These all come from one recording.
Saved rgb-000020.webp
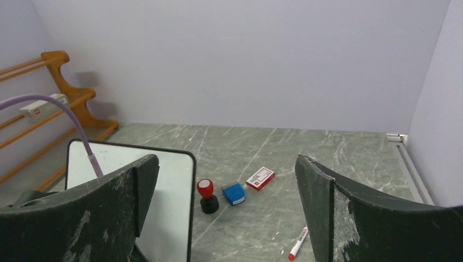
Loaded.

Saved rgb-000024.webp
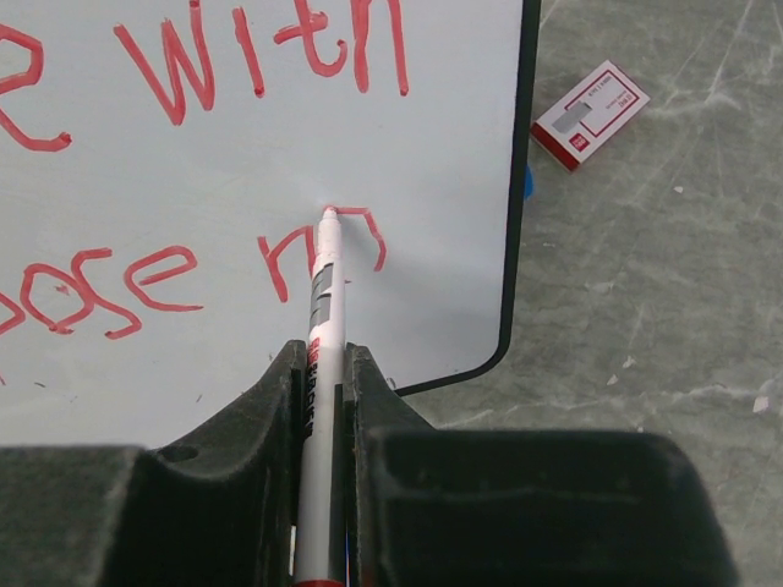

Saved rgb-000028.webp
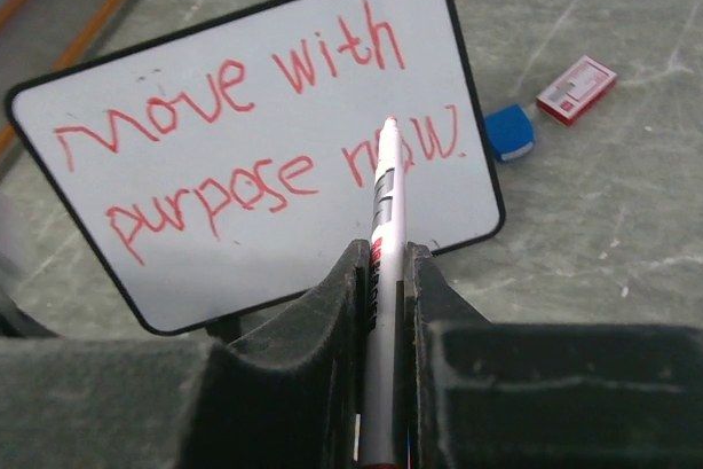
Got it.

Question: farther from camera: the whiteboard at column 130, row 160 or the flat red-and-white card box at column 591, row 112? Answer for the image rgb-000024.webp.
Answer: the flat red-and-white card box

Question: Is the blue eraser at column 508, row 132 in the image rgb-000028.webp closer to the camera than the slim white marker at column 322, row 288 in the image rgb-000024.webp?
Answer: no

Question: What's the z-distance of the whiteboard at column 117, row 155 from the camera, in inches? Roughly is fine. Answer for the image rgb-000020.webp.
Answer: 17 in

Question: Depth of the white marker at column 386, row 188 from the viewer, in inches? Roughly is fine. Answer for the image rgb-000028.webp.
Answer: 6 in

